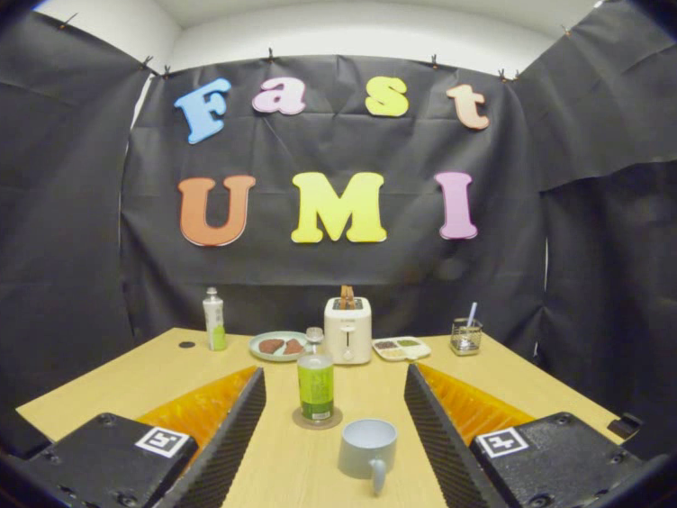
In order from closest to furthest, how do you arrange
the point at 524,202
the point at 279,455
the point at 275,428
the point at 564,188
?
the point at 279,455 → the point at 275,428 → the point at 564,188 → the point at 524,202

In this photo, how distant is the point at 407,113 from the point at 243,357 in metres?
1.218

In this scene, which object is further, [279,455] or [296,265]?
[296,265]

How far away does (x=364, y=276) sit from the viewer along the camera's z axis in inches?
40.60

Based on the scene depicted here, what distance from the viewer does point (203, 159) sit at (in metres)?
1.037

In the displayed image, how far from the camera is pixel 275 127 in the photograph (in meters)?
1.061

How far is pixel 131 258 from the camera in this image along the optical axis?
37.10 inches

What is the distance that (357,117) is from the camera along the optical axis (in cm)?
107.4

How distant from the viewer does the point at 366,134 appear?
107.7 centimetres

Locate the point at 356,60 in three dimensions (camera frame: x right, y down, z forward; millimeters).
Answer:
(81, -1055, 1079)

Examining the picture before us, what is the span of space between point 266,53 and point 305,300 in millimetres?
1373

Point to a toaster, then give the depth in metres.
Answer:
(347, 330), 0.708 metres

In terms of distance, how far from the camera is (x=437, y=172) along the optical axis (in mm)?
1070

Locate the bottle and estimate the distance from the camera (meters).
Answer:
[315,380], 0.425 meters

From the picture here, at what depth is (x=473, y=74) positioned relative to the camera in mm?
1087

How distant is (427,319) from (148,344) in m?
0.984

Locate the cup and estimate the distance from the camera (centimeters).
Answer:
(368, 450), 27.3 centimeters

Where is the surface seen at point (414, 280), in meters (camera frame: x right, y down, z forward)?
(0.279, 0.112, 1.038)

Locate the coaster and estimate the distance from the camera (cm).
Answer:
(317, 419), 43.4 cm

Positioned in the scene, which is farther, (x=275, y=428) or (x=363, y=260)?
(x=363, y=260)

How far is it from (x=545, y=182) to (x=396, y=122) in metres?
0.720
